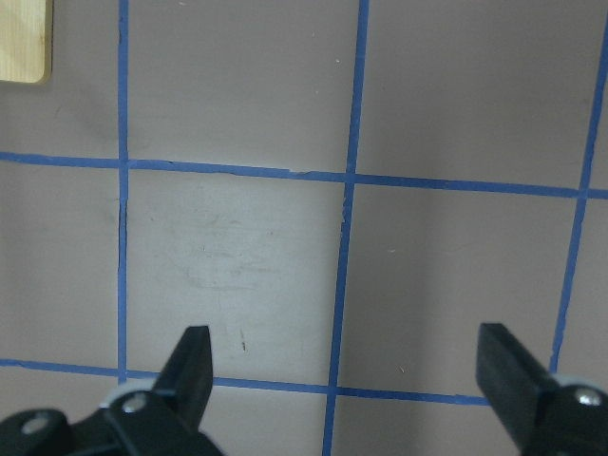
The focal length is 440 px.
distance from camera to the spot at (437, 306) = 47 centimeters
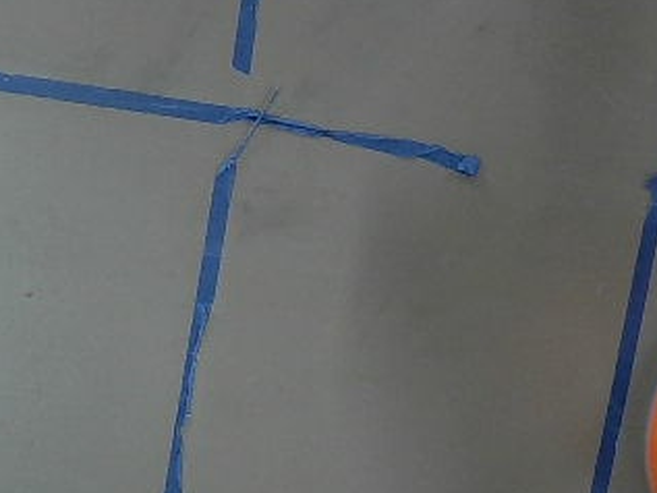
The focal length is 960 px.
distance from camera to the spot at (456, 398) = 55 centimeters
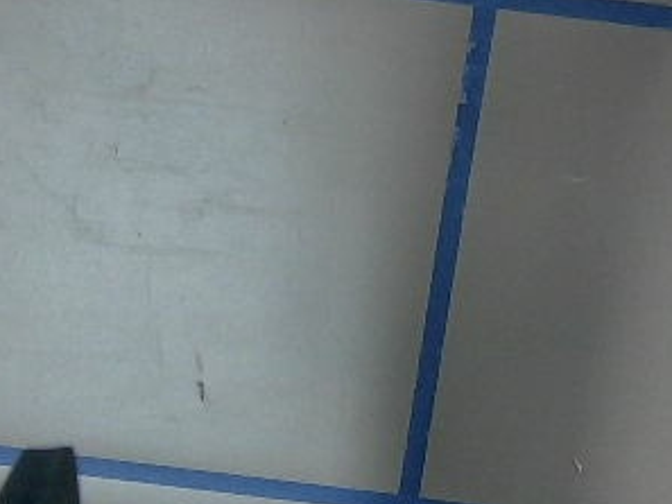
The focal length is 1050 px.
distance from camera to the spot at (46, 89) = 45 centimeters
